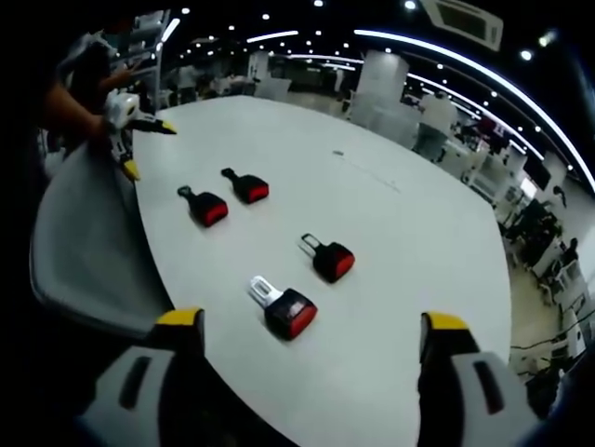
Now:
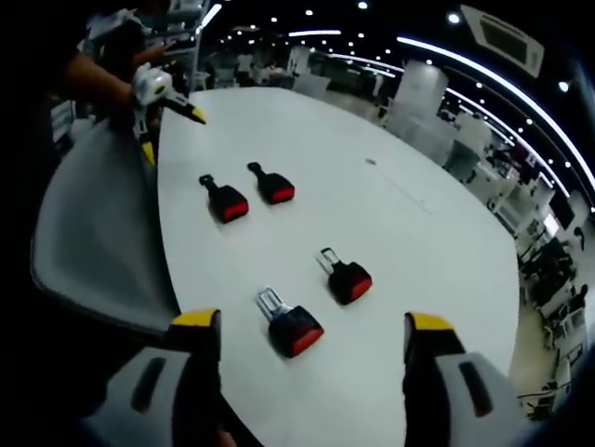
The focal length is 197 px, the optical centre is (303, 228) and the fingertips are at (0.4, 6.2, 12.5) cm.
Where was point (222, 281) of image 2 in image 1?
[212, 278]
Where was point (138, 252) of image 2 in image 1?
[129, 263]
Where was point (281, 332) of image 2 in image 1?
[276, 316]
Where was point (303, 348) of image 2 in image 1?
[300, 329]
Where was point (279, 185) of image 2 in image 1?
[253, 185]
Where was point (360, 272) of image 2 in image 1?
[341, 250]
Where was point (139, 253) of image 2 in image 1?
[130, 264]
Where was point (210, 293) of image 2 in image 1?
[202, 291]
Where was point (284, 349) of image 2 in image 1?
[283, 333]
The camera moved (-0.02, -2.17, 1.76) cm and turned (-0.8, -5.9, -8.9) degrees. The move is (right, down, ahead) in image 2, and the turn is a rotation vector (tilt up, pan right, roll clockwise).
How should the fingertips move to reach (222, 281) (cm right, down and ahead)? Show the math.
In image 1: (212, 278)
Lens distortion: too large to triangulate
Estimated depth ≈ 23.6 cm
Right of the camera ≈ -10.6 cm
Down from the camera ≈ 6.9 cm
Offset = (right, down, depth) − fingertips = (-10.6, 6.9, 23.6) − (0.4, 6.2, 12.5) = (-11.0, 0.7, 11.1) cm
Is that point where the fingertips would close? no
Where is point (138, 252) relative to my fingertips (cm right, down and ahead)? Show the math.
In image 1: (129, 263)
Lens distortion: too large to triangulate
Estimated depth ≈ 19.9 cm
Right of the camera ≈ -22.7 cm
Down from the camera ≈ 3.3 cm
Offset = (right, down, depth) − fingertips = (-22.7, 3.3, 19.9) − (0.4, 6.2, 12.5) = (-23.1, -2.9, 7.4) cm
Is that point where the fingertips would close? no
